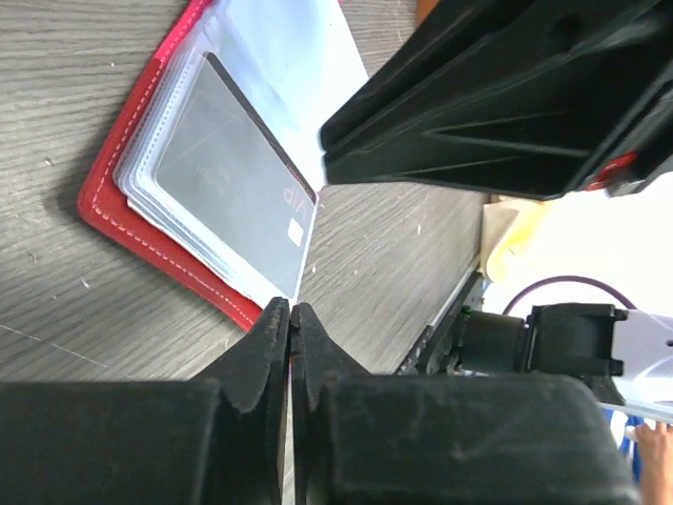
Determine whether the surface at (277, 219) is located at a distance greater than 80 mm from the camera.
yep
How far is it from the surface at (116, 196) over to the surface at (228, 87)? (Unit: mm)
~59 mm
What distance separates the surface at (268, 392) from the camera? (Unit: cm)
~7.5 cm
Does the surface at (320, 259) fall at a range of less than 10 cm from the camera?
nope
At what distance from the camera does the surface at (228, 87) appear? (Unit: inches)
~6.1 in
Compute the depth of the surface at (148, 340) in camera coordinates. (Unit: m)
~0.148 m
